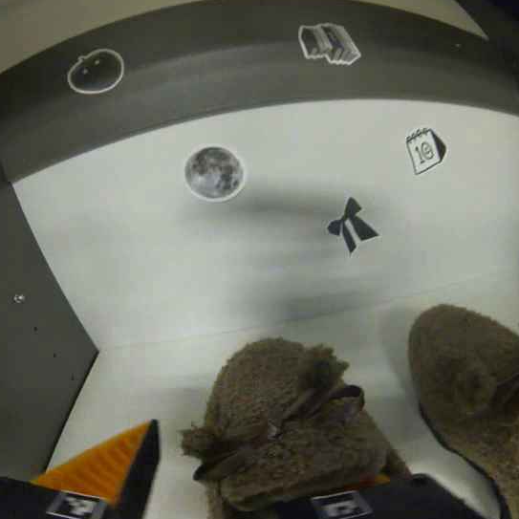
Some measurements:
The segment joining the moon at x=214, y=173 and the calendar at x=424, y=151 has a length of 18.4 centimetres.
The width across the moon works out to 4.4 centimetres.
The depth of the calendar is 19.3 centimetres.
